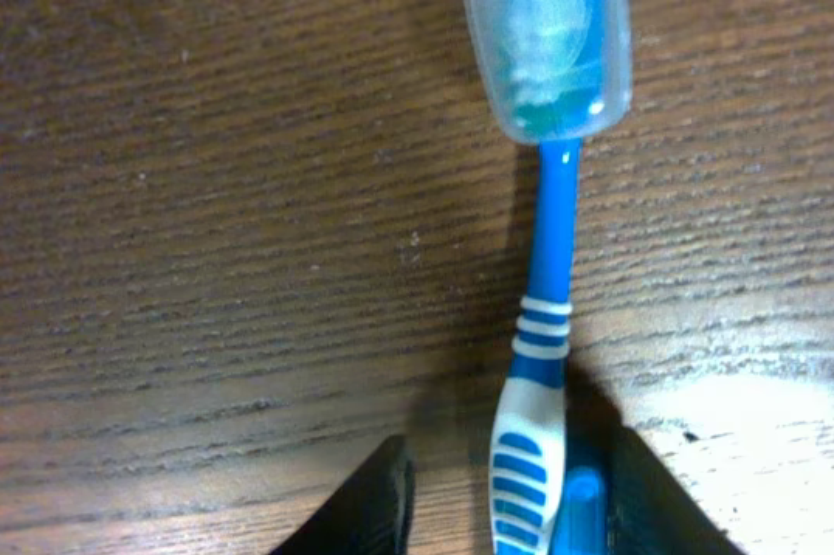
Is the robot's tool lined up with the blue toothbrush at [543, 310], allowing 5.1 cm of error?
yes
